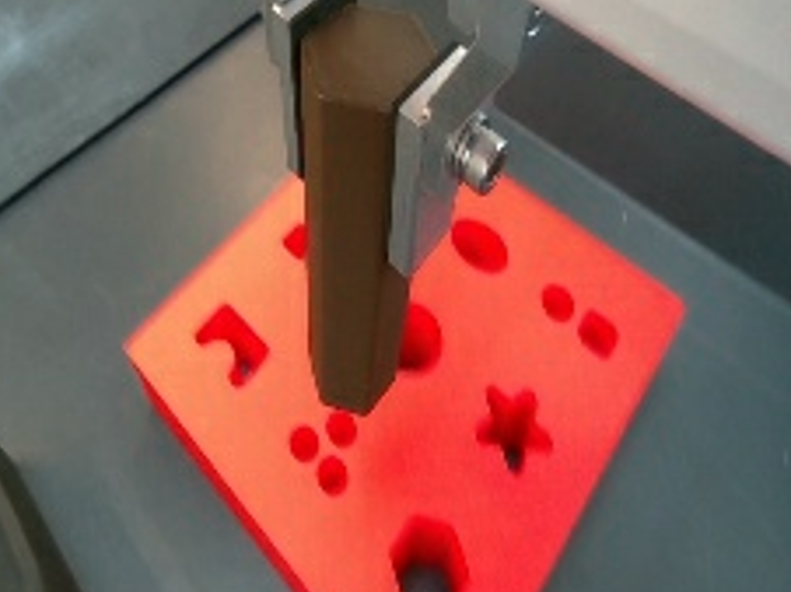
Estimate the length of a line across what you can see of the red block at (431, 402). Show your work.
True span ≈ 23.1 cm
Edges: (275, 560), (594, 240)
Apparent span = √((594 − 275)² + (560 − 240)²) = 452 px
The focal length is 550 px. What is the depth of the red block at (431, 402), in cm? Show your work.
Distance = focal length × true span / apparent span = 550 × 23.1 / 452 = 28.1 cm
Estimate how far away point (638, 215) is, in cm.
40.2
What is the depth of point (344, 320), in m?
0.161
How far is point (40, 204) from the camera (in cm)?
44.3
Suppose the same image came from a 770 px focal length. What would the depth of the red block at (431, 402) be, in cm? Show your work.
Distance = focal length × true span / apparent span = 770 × 23.1 / 452 = 39.4 cm
